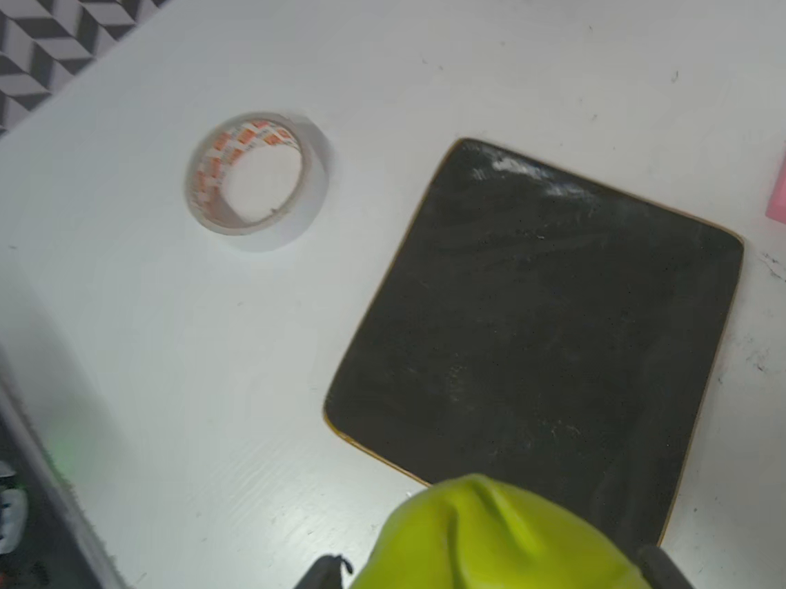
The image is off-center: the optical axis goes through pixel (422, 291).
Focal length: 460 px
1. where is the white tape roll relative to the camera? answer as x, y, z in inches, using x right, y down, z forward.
-5.9, -4.9, 13.4
